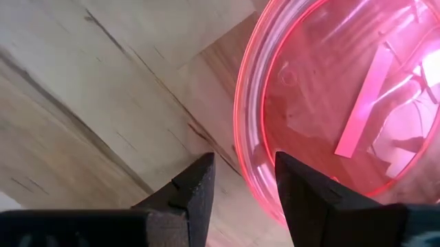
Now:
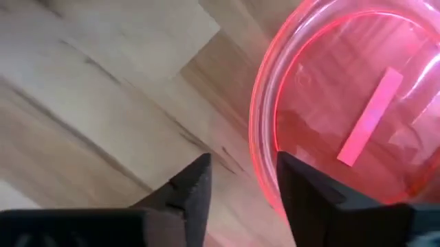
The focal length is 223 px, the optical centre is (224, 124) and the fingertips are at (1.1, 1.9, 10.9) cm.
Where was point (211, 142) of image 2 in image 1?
[221, 139]
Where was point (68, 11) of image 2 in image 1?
out of view
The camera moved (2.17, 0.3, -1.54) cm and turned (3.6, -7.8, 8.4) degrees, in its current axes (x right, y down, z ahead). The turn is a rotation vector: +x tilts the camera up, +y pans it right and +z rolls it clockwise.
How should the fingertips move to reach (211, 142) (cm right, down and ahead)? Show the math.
Match in image 1: (221, 139)
Lens distortion: small
With the camera's turn undone = (221, 139) rotated by (-3.6, 7.8, -8.4) degrees = (255, 151)
Shift in x = 255 - 211 = 44 px
Pixels from centre = 255 - 224 = 31 px
Depth = (focal length × move right - pixels from centre × move ahead) / shift = (223 × 2.17 - 31 × (-1.54)) / 44 = (483.91 - (-47.74)) / 44 = 531.65 / 44 = 12.1 cm
Right of the camera = (x - centre x) × depth / focal length = (211 - 224) × 12.1 / 223 = -0.7 cm
Down from the camera = (y - centre y) × depth / focal length = (142 - 124) × 12.1 / 223 = 1.0 cm
From the fingertips = (right, down, depth) - fingertips = (-0.7, 1.0, 12.1) - (1.1, 1.9, 10.9) = (-1.8, -0.9, 1.2) cm
Between the fingers? maybe
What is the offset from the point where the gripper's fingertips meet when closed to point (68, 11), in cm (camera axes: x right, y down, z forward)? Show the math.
Match in image 1: out of view, so can't triangulate
Depth by eye ≈ 10.3 cm
Right of the camera = (x - centre x) × depth / focal length = (68 - 224) × 10.3 / 223 = -7.2 cm
Down from the camera = (y - centre y) × depth / focal length = (11 - 124) × 10.3 / 223 = -5.2 cm
From the fingertips = (right, down, depth) - fingertips = (-7.2, -5.2, 10.3) - (1.1, 1.9, 10.9) = (-8.3, -7.1, -0.6) cm
Between the fingers? no
